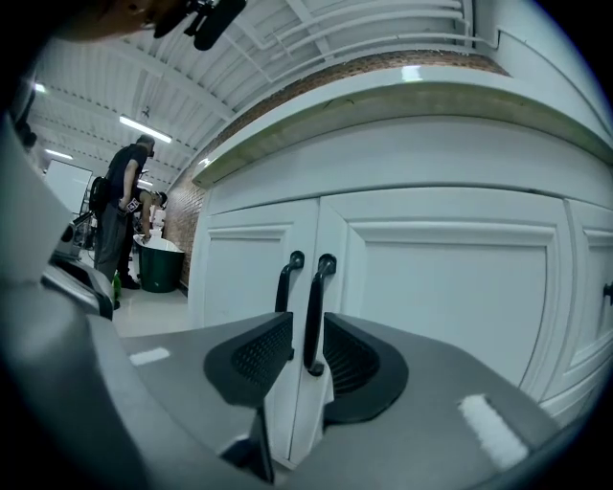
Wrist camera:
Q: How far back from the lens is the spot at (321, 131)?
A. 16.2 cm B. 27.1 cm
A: A
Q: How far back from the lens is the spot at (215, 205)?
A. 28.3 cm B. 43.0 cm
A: A
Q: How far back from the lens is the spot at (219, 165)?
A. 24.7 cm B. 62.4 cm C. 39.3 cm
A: A
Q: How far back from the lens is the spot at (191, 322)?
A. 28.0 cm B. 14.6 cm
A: A
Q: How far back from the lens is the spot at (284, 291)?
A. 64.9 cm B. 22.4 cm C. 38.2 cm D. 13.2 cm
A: D
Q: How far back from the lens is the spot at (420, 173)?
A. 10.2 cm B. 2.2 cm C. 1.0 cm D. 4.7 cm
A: A
